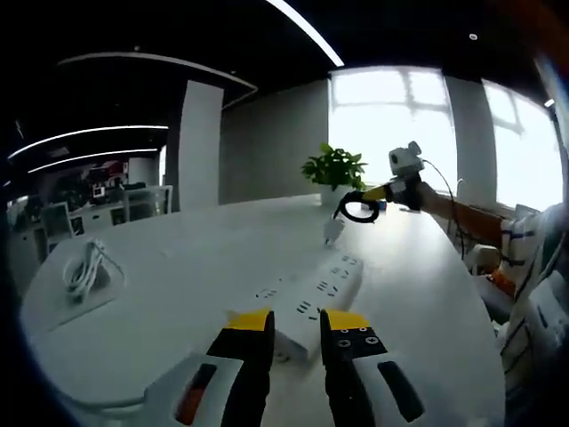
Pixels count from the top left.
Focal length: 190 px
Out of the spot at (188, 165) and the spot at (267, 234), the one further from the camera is the spot at (188, 165).
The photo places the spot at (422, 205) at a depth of 35.5 centimeters.
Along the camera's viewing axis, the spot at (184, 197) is 236.9 centimeters out.
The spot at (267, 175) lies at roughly 298.1 centimeters from the camera.
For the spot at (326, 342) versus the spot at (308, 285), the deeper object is the spot at (308, 285).
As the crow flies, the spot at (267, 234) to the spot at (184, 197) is 241.0 centimeters.
